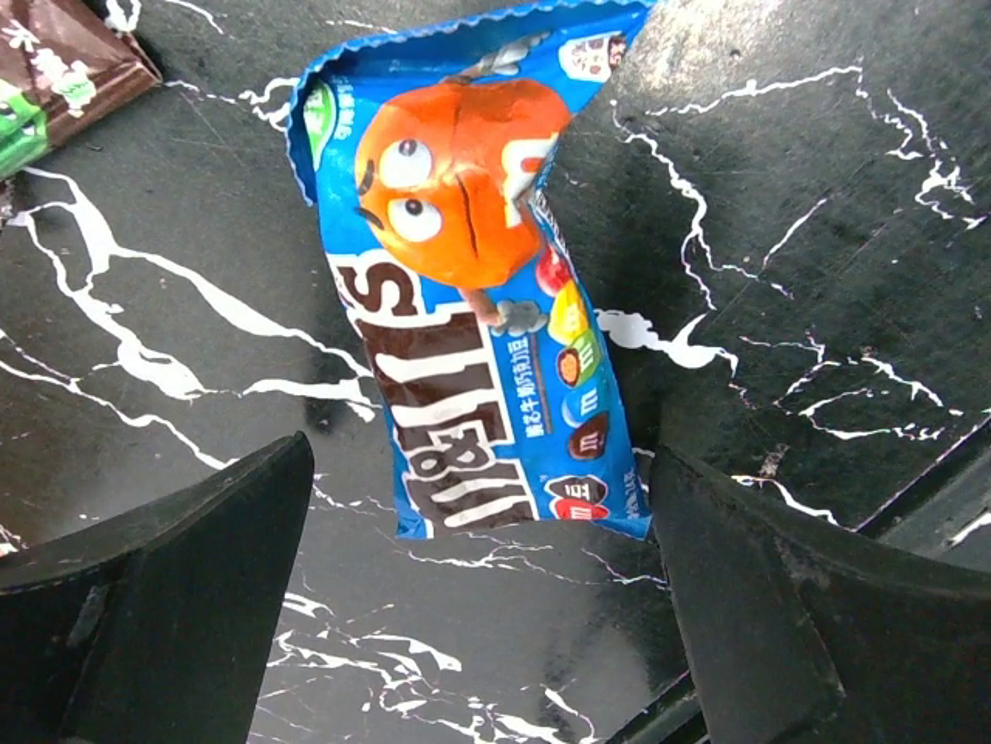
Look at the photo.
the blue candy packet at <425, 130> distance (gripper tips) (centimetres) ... 8.6
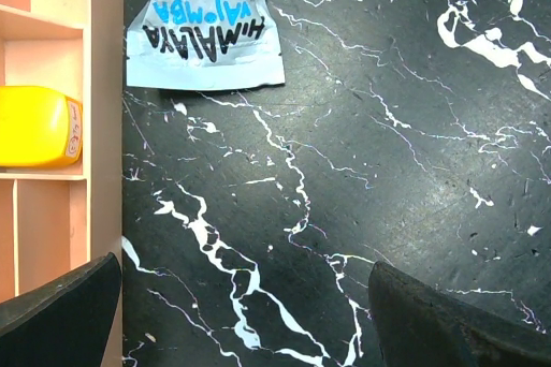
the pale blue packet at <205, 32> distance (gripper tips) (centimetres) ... 15.2
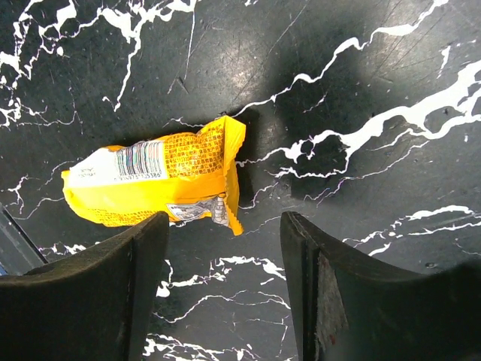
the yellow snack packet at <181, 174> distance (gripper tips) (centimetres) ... 3.0
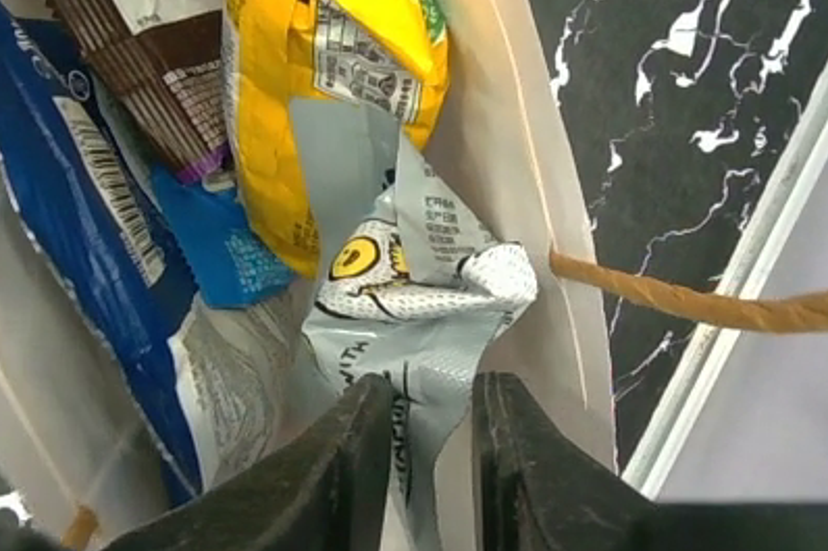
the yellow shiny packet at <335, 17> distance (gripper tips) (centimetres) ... 7.2
